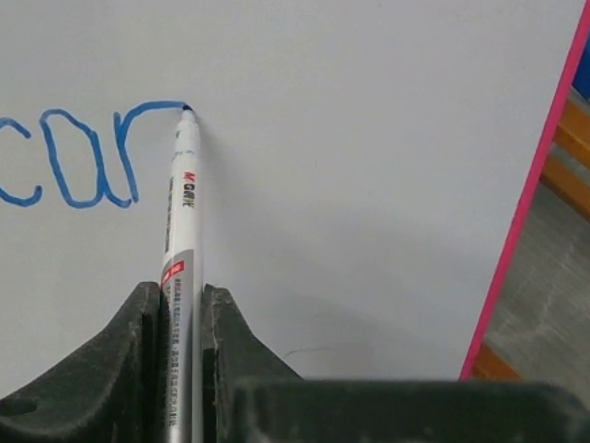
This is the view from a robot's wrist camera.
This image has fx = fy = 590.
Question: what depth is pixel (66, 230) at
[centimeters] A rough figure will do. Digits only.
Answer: 21

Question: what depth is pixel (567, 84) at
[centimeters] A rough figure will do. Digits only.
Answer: 24

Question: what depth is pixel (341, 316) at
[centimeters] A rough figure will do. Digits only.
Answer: 28

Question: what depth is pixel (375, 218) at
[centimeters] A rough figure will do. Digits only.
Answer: 25

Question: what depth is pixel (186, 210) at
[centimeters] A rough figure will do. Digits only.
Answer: 16

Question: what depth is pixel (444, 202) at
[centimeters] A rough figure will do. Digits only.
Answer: 26

